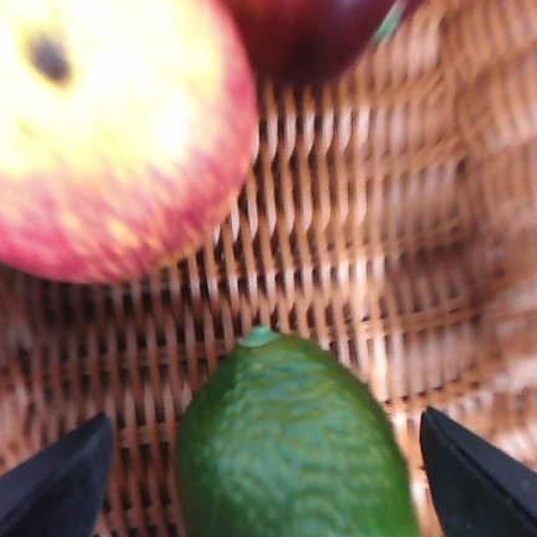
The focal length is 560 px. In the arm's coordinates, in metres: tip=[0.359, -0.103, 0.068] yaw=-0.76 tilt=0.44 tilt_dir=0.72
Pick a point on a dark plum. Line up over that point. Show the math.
Dark plum: pixel (309, 25)
Going straight down, the gripper lands at: (273, 426)
Gap right in the image ≈ 0.008 m
Gap up in the image ≈ 0.086 m
Image right, in the arm's axes = (cos(yaw), sin(yaw)) = (cos(-0.76), sin(-0.76)) = (0.725, -0.689)
Image up, in the arm's axes = (-sin(yaw), cos(yaw)) = (0.689, 0.725)
Move = gap right · image right + gap up · image up = 0.008 · (0.725, -0.689) + 0.086 · (0.689, 0.725) = (0.065, 0.057) m
New position = tip + move = (0.359, -0.103) + (0.065, 0.057) = (0.424, -0.046) m
Length of the move = √(0.065² + 0.057²) = 0.086 m
Lined up to begin with (within 0.02 m)? 0.086 ≥ 0.02, so no
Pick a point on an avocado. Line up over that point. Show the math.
Avocado: pixel (290, 478)
Going straight down, the gripper lands at: (273, 426)
Gap right in the image ≈ 0.003 m
Gap up in the image ≈ -0.009 m
Image right, in the arm's axes = (cos(yaw), sin(yaw)) = (cos(-0.76), sin(-0.76)) = (0.725, -0.689)
Image up, in the arm's axes = (-sin(yaw), cos(yaw)) = (0.689, 0.725)
Move = gap right · image right + gap up · image up = 0.003 · (0.725, -0.689) + (-0.009) · (0.689, 0.725) = (-0.004, -0.009) m
New position = tip + move = (0.359, -0.103) + (-0.004, -0.009) = (0.355, -0.112) m
Length of the move = √((-0.004)² + (-0.009)²) = 0.010 m
Lined up to begin with (within 0.02 m)? 0.010 < 0.02, so yes
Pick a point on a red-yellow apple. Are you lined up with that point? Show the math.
Red-yellow apple: pixel (63, 132)
Going straight down, the gripper lands at: (273, 426)
Gap right in the image ≈ -0.036 m
Gap up in the image ≈ 0.054 m
Image right, in the arm's axes = (cos(yaw), sin(yaw)) = (cos(-0.76), sin(-0.76)) = (0.725, -0.689)
Image up, in the arm's axes = (-sin(yaw), cos(yaw)) = (0.689, 0.725)
Move = gap right · image right + gap up · image up = -0.036 · (0.725, -0.689) + 0.054 · (0.689, 0.725) = (0.011, 0.064) m
New position = tip + move = (0.359, -0.103) + (0.011, 0.064) = (0.370, -0.039) m
Length of the move = √(0.011² + 0.064²) = 0.065 m
Lined up (within 0.02 m)? 0.065 ≥ 0.02, so no
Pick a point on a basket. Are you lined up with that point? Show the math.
Basket: pixel (383, 279)
Going straight down, the gripper lands at: (273, 426)
Gap right in the image ≈ 0.035 m
Gap up in the image ≈ 0.036 m
Image right, in the arm's axes = (cos(yaw), sin(yaw)) = (cos(-0.76), sin(-0.76)) = (0.725, -0.689)
Image up, in the arm's axes = (-sin(yaw), cos(yaw)) = (0.689, 0.725)
Move = gap right · image right + gap up · image up = 0.035 · (0.725, -0.689) + 0.036 · (0.689, 0.725) = (0.050, 0.002) m
New position = tip + move = (0.359, -0.103) + (0.050, 0.002) = (0.409, -0.101) m
Length of the move = √(0.050² + 0.002²) = 0.050 m
Lined up (within 0.02 m)? 0.050 ≥ 0.02, so no
